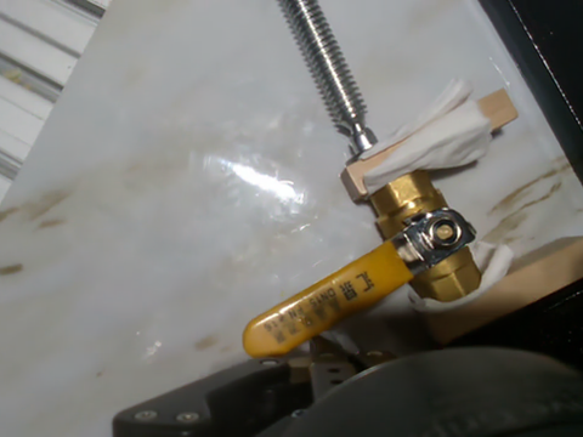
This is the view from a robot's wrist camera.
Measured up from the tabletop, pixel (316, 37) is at 0.7 inches.
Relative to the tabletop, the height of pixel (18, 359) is 0.0 inches.
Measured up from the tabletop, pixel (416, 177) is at 1.1 inches.
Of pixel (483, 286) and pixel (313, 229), pixel (313, 229) is lower.
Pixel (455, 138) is 1.3 inches above the tabletop.
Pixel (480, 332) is 0.7 inches above the tabletop.
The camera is 10.6 inches above the tabletop.
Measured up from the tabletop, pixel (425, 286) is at 0.8 inches.
